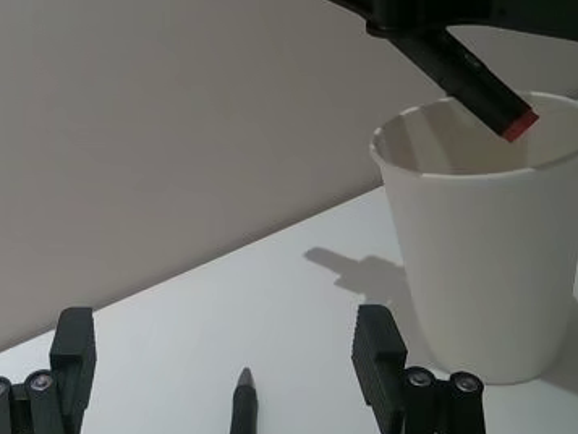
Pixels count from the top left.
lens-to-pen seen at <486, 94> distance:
25 centimetres
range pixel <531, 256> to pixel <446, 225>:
4 centimetres
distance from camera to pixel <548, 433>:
28 centimetres
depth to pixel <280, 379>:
33 centimetres
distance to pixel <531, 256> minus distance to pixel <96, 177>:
-12 centimetres
